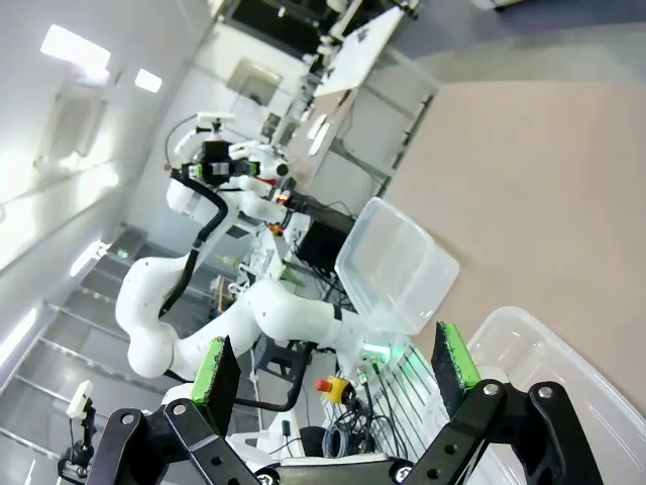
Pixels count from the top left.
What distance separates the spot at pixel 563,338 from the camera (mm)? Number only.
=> 415
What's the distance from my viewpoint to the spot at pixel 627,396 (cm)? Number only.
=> 29.6
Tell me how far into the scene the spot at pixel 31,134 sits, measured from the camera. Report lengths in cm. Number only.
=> 233.8
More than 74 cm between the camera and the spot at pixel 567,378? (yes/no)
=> no
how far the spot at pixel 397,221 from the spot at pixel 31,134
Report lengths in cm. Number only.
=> 323.3
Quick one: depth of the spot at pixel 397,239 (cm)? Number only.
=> 91.3
